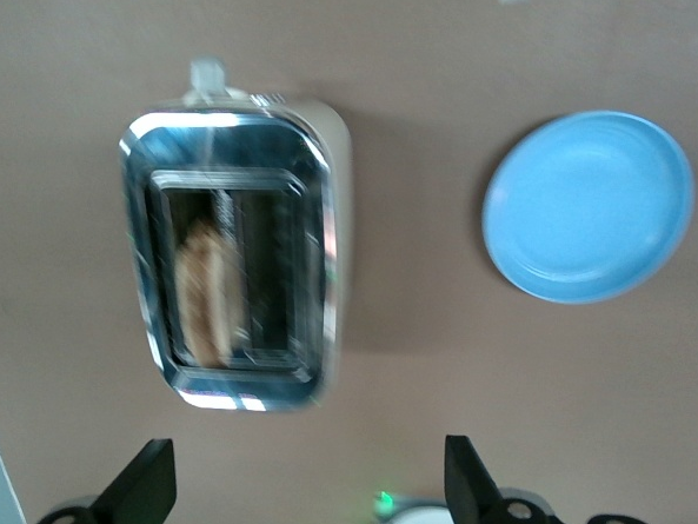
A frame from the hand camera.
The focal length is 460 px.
**Question:** How far from the camera would you say the blue plate at column 589, row 206 is?
**Answer:** about 47.4 cm

**Question:** Give the depth of the toaster at column 327, row 186 relative to the camera.
**Answer:** about 31.6 cm

**Question:** Give me the direct distance from the toaster at column 327, row 186 to the blue plate at column 589, row 206.
**Answer:** about 30.7 cm

